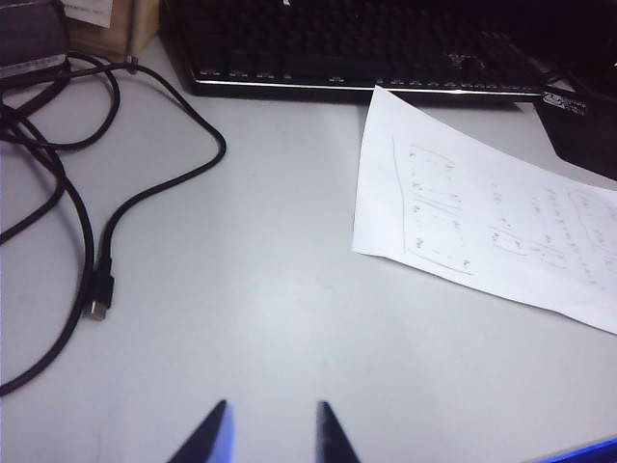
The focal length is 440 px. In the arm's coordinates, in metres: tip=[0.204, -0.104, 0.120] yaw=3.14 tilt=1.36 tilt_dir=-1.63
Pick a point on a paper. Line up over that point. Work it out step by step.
Paper: at (482, 222)
Spot straight below the gripper: below the picture
Gap right in the picture: about 0.176 m
Gap up in the picture: about 0.231 m
Picture right, in the arm's axes = (cos(yaw), sin(yaw)) = (cos(3.14), sin(3.14)) = (-1.000, 0.002)
Picture up, in the arm's axes = (-sin(yaw), cos(yaw)) = (-0.002, -1.000)
Move = gap right * picture right + gap up * picture up = 0.176 * (-1.000, 0.002) + 0.231 * (-0.002, -1.000) = (-0.176, -0.231) m
Goal = tip + move = (0.204, -0.104) + (-0.176, -0.231) = (0.028, -0.335) m
Distance to move = sqrt((-0.176)^2 + (-0.231)^2) = 0.290 m
Already lined up (within 0.02 m)? 0.290 >= 0.02, so no
